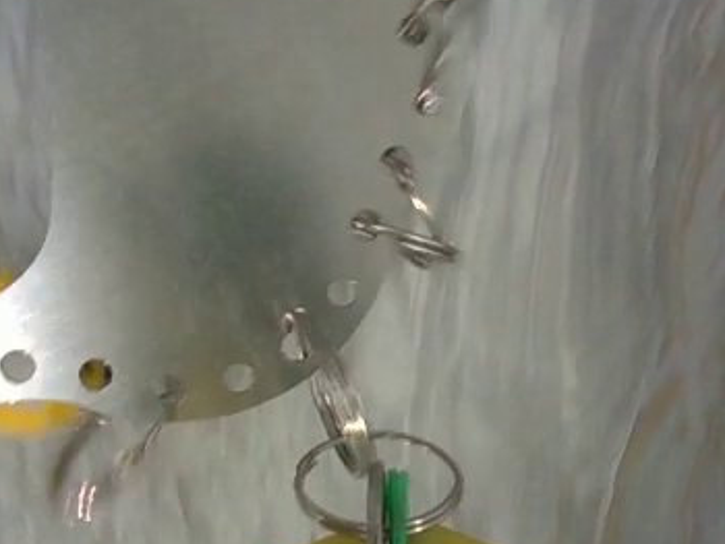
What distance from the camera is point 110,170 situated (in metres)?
0.120

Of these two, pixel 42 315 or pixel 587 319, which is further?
pixel 587 319

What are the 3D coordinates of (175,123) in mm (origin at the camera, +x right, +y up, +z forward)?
(-28, 22, 122)

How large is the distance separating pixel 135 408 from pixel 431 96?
0.069 metres

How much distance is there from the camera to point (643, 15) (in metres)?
0.142

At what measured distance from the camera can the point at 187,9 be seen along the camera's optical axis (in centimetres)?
12.0

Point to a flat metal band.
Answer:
(193,81)

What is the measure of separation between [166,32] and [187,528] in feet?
0.254

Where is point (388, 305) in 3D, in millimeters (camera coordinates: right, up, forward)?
(4, -6, 135)

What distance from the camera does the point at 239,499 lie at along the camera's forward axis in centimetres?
13.2

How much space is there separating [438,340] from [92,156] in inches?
2.48

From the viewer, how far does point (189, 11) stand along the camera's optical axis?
121 millimetres

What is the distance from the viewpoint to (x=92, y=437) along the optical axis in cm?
12.4

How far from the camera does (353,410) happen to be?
0.136m

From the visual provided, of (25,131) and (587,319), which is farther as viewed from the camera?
(587,319)

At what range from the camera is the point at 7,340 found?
0.389ft

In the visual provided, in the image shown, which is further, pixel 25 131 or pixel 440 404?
pixel 440 404

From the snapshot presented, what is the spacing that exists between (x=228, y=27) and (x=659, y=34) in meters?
0.077

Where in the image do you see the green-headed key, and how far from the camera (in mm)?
(392,526), 79 mm
